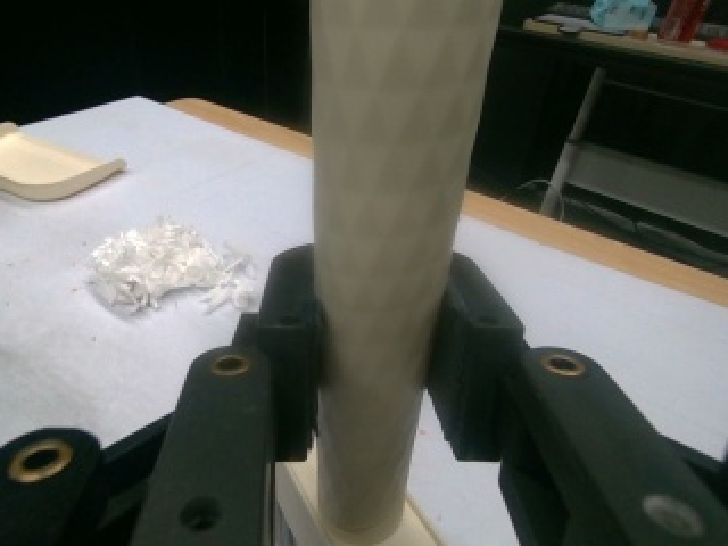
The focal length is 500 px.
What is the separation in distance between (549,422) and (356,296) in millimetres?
33

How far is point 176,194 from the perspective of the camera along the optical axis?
1.586 feet

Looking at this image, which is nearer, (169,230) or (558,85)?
(169,230)

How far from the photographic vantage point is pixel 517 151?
1.820 metres

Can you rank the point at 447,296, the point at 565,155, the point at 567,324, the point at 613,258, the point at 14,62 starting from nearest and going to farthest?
the point at 447,296
the point at 567,324
the point at 613,258
the point at 14,62
the point at 565,155

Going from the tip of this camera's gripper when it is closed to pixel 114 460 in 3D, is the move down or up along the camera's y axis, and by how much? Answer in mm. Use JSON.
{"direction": "down", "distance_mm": 18}

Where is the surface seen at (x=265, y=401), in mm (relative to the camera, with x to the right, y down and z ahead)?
(-13, 17, 63)

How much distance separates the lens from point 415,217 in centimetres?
7.2

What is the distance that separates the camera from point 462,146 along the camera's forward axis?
0.228 ft

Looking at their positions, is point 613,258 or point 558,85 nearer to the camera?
point 613,258

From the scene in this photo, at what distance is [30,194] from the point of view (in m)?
0.438

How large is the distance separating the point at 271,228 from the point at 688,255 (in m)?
1.840

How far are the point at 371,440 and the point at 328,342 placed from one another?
0.081 ft

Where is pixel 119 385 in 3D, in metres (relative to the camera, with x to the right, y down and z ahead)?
(-0.147, 0.068, 0.286)

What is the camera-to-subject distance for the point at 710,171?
1.478 m

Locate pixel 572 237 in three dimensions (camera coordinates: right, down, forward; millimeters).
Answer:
(217, -37, 534)

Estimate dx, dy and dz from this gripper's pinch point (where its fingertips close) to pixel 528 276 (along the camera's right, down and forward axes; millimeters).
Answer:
(139, -4, 321)

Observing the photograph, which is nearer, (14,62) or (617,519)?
(617,519)

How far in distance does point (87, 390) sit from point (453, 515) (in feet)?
0.711

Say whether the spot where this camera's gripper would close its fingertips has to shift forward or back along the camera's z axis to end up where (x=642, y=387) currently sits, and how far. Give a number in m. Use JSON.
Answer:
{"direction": "forward", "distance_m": 0.228}

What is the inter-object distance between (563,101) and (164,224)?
5.079ft

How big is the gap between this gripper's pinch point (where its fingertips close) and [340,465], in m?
0.037

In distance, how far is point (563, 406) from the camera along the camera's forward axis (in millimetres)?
64

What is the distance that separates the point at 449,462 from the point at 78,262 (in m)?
0.312

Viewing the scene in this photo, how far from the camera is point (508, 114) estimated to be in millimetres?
1800

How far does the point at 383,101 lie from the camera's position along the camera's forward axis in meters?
0.062

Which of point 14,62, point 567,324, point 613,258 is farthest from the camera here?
point 14,62
